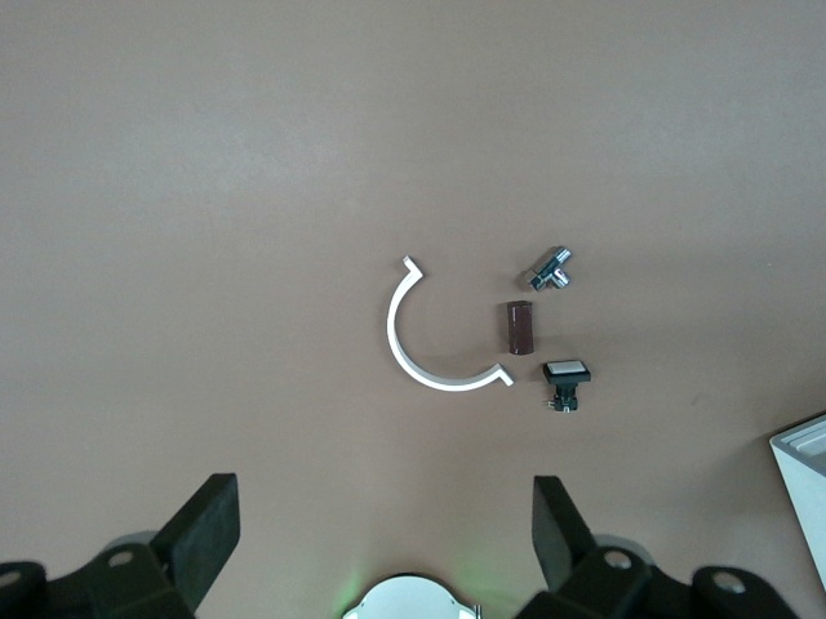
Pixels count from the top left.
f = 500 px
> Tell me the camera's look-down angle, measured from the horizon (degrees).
About 78°.
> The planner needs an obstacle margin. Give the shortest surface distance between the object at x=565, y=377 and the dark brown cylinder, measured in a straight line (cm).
About 2.9 centimetres.
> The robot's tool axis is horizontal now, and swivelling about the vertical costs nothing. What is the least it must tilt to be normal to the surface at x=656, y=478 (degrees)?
About 90°.
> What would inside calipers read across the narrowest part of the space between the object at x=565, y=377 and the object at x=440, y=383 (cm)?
About 4.0 centimetres.
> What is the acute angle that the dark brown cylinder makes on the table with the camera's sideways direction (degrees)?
About 84°.
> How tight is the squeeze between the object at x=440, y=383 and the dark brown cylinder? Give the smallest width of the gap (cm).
About 2.0 centimetres.
